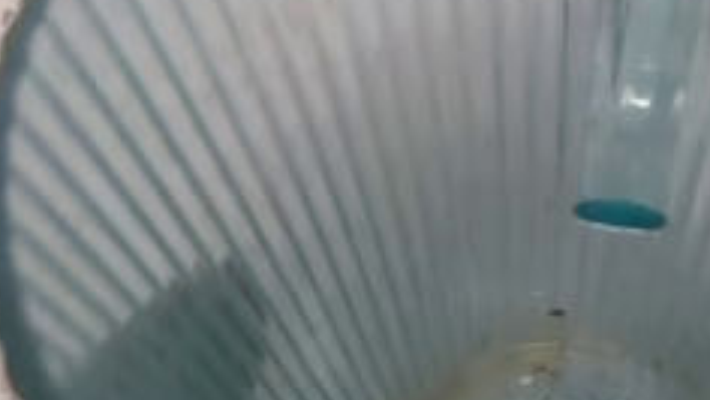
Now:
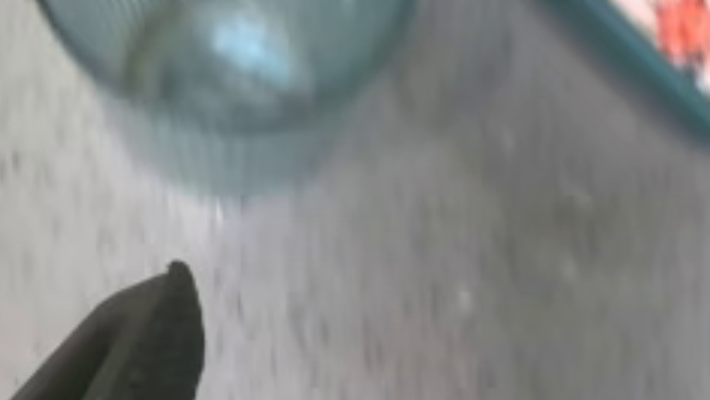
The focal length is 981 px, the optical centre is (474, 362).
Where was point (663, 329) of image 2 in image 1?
out of view
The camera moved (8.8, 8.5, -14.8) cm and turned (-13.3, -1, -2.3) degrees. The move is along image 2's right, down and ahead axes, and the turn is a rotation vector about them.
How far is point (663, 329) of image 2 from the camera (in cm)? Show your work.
Match in image 1: out of view, so can't triangulate
Depth ≈ 34.7 cm
